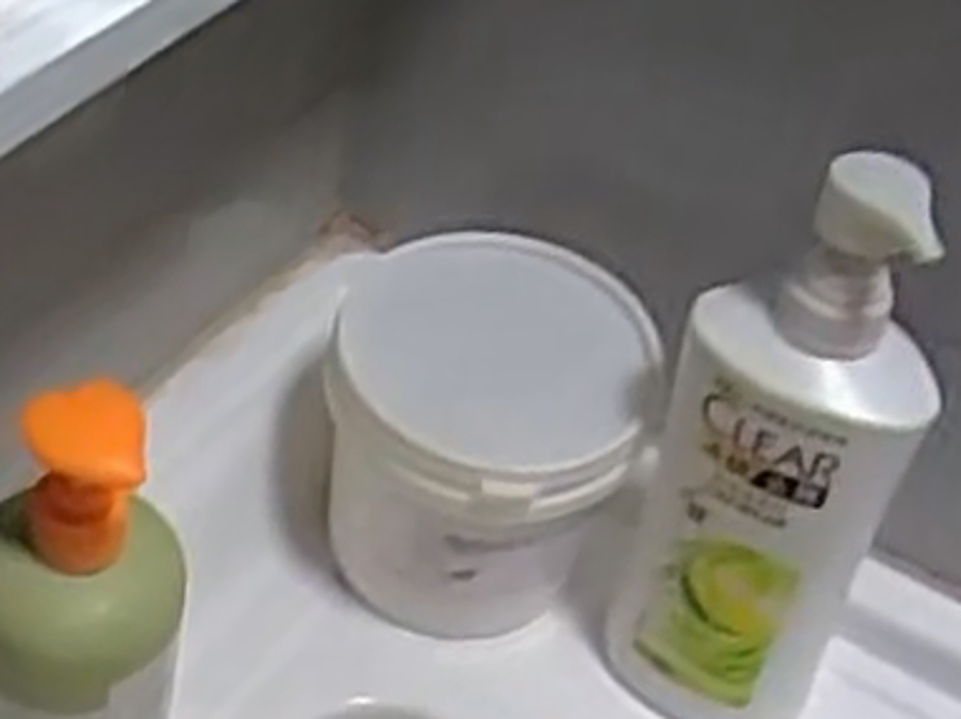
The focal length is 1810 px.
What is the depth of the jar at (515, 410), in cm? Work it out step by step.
Endpoints: (487, 231), (487, 638)
Real size ≈ 16.4 cm
Apparent size = 638 - 231 = 407 px
Distance = focal length × real size / apparent size = 1810 × 16.4 / 407 = 72.9 cm
